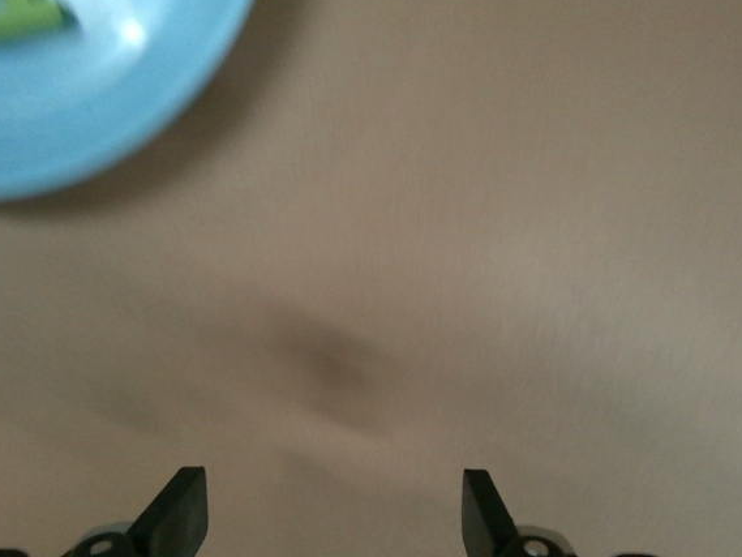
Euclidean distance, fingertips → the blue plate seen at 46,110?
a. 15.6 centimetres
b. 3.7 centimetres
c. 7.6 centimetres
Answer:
a. 15.6 centimetres
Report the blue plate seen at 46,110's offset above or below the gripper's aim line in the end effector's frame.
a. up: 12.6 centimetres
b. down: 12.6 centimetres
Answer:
a. up: 12.6 centimetres
